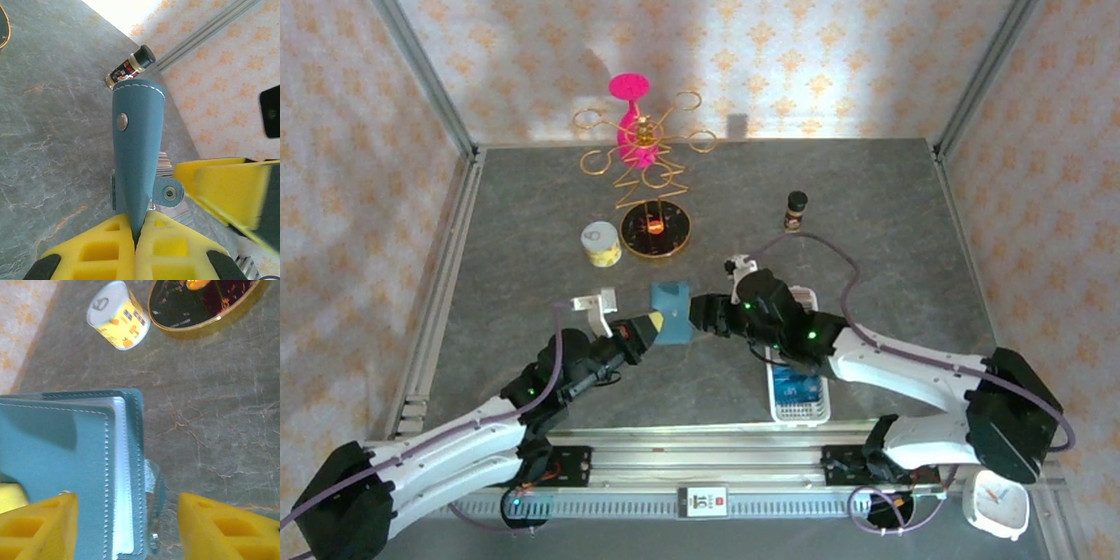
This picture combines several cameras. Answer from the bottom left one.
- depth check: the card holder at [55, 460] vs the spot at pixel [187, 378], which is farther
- The spot at pixel [187, 378] is further away.
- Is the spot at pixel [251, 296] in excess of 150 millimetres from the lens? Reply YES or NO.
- YES.
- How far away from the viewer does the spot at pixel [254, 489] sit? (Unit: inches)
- Estimated at 7.9 inches.
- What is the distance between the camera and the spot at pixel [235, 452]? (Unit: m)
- Roughly 0.220 metres.
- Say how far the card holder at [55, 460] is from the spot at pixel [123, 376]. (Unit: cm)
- 24.4 centimetres or so.
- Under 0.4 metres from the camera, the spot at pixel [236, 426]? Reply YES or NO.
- YES.
